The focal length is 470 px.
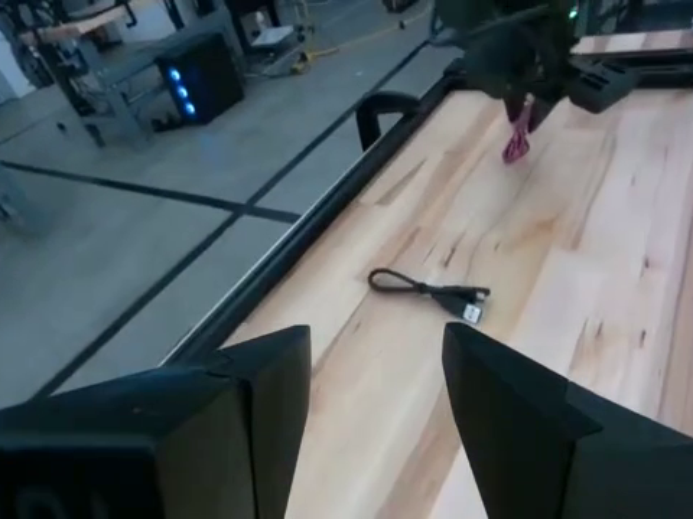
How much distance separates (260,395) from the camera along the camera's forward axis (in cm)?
7.1

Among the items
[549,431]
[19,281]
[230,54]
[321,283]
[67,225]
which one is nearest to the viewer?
[549,431]

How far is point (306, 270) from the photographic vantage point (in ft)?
1.58

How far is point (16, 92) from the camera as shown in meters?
4.67

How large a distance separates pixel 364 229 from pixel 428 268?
0.10 metres

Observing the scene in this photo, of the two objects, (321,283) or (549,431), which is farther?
(321,283)

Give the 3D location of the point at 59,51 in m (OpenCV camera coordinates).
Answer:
(-2.031, -1.480, 3.237)

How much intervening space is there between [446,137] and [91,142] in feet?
12.81

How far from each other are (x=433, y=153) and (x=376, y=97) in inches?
5.53

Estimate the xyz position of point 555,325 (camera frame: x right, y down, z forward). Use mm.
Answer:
(159, 50, 360)

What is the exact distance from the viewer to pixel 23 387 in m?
1.73

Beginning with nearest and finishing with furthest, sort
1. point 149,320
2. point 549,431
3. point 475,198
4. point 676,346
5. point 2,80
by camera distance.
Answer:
point 549,431
point 676,346
point 475,198
point 149,320
point 2,80

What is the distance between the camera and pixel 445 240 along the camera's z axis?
466mm

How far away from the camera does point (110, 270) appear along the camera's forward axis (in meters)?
2.20

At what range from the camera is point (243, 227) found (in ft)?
7.26

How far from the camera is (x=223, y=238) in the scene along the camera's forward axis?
2.17 metres

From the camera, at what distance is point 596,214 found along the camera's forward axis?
44.3cm

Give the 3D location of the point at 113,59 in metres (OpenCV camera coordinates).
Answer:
(-1.691, -1.451, 3.331)

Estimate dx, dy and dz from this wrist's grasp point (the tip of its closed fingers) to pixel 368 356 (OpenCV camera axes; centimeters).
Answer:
(1.1, 5.9, 26.9)

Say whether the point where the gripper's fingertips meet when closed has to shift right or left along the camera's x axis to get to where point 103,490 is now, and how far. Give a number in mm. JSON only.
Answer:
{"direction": "left", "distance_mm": 26}

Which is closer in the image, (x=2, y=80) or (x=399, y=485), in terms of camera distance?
(x=399, y=485)

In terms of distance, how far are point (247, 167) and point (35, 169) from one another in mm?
2128

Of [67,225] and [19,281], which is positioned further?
[67,225]

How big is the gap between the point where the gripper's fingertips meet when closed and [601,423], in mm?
55

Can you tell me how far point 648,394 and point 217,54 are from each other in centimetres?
358.7

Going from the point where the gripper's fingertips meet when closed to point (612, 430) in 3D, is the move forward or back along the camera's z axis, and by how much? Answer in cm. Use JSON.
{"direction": "back", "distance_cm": 5.0}

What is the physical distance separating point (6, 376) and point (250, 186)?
4.557 ft
